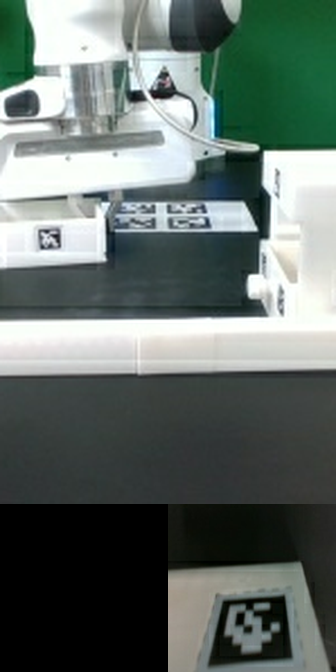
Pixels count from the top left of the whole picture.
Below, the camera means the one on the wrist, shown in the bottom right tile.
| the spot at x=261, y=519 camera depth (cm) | 8.0 |
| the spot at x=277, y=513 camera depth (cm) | 7.9 |
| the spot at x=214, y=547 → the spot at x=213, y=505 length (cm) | 0.9 |
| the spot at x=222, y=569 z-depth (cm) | 8.2 |
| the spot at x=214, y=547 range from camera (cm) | 8.4 |
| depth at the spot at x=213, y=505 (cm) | 8.0 |
